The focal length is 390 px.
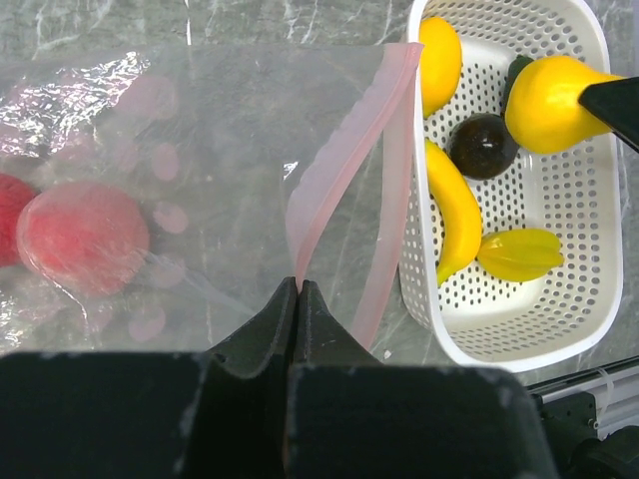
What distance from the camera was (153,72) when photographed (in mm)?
323

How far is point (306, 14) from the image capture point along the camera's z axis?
37.1 centimetres

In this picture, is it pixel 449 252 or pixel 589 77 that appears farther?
pixel 449 252

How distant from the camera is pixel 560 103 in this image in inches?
10.89

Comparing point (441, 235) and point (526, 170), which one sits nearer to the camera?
point (441, 235)

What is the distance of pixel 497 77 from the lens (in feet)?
1.464

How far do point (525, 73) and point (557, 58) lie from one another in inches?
0.87

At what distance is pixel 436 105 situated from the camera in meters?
0.365

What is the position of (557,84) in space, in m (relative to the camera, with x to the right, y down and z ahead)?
(0.171, -0.112, 0.275)

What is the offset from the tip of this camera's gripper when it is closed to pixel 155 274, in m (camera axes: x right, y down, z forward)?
(-0.128, 0.009, 0.170)

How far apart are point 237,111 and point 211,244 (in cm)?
12.1

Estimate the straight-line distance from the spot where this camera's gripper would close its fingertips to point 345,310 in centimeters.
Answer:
24.3

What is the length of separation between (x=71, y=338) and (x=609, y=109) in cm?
41.6

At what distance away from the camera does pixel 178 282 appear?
0.328 meters

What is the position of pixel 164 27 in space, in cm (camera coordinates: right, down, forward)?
(-13.0, -18.1, 32.6)

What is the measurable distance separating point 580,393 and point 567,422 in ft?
0.138

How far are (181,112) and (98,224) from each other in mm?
116

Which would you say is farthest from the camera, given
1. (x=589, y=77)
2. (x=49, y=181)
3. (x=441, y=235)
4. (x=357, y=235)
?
(x=441, y=235)

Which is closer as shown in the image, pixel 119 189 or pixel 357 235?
pixel 119 189

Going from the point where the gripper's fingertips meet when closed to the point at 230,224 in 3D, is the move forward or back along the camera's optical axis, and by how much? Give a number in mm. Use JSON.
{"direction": "forward", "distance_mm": 196}

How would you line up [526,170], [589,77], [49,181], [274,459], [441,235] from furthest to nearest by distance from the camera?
[526,170]
[441,235]
[49,181]
[589,77]
[274,459]

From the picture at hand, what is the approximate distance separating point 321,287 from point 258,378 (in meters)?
0.332

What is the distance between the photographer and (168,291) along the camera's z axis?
1.063 feet

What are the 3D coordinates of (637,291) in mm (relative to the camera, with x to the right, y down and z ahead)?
(449, 70, 543)

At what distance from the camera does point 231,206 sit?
346 millimetres

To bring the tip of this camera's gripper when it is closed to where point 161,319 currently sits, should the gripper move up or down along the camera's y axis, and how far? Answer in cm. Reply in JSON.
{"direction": "down", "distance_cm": 4.7}

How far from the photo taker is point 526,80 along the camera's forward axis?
0.292 m
